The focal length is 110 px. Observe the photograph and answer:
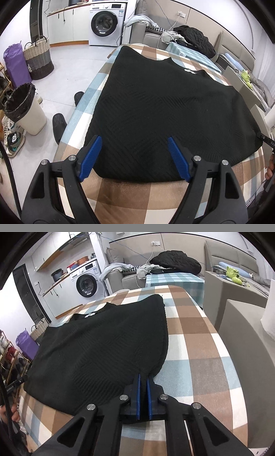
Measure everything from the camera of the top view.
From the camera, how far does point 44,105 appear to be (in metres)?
0.70

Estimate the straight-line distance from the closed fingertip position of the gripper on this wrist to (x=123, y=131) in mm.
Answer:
24

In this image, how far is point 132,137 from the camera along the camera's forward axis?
0.14 metres

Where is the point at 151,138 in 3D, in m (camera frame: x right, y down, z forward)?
(0.024, 0.042, 0.150)

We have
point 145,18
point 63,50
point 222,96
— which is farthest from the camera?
point 63,50

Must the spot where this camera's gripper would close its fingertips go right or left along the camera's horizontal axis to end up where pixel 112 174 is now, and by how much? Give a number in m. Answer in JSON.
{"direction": "left", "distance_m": 0.028}

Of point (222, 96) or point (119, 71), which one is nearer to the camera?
point (119, 71)

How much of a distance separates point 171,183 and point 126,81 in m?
0.20

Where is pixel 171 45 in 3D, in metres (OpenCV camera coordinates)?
(0.519, -0.905, 1.247)

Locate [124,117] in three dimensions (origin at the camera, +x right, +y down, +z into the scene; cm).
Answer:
(-1.5, 1.3, 16.1)

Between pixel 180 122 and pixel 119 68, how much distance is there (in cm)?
16.8

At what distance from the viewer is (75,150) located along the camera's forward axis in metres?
0.13

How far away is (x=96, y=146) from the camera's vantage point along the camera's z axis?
0.321ft

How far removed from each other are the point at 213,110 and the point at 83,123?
0.961 ft

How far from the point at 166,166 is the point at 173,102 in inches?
4.87

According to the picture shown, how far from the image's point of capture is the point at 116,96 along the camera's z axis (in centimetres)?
18.0

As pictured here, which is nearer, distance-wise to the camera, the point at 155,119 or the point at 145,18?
the point at 155,119

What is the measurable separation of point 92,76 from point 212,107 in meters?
1.12

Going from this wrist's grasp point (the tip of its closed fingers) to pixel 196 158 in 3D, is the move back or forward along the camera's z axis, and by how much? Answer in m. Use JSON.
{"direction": "back", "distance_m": 0.062}

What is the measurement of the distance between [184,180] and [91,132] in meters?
0.16

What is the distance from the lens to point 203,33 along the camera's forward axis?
173.5 centimetres

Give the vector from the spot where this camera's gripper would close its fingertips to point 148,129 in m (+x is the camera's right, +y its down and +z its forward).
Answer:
(0.022, -0.005, 0.028)

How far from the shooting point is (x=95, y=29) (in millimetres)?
1366

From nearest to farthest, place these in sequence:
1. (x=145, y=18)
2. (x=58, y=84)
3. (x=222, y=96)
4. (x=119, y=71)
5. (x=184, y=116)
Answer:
(x=184, y=116), (x=119, y=71), (x=222, y=96), (x=58, y=84), (x=145, y=18)

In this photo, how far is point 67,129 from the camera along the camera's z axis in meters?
0.15

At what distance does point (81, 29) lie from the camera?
1397 mm

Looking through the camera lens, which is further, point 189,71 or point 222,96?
point 189,71
